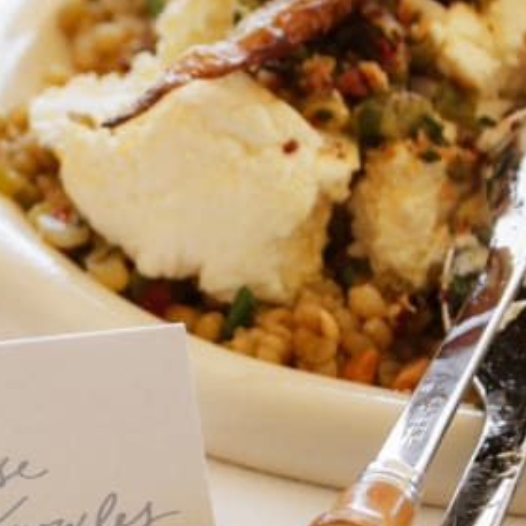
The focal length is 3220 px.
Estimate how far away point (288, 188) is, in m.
0.815
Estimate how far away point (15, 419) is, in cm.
73.0
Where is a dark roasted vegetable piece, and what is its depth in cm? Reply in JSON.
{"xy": [273, 30], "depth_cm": 82.3}
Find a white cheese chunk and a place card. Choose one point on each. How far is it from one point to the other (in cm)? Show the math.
White cheese chunk: at (203, 179), depth ≈ 81.8 cm
Place card: at (30, 498), depth ≈ 73.1 cm
Difference in the image plane ≈ 8.8 cm
Depth difference = 81.8 − 73.1 = 8.7 cm
Distance = √(difference in the image plane² + depth difference²) = √(8.8² + 8.7²) = 12.4 cm
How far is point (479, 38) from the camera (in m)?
0.865
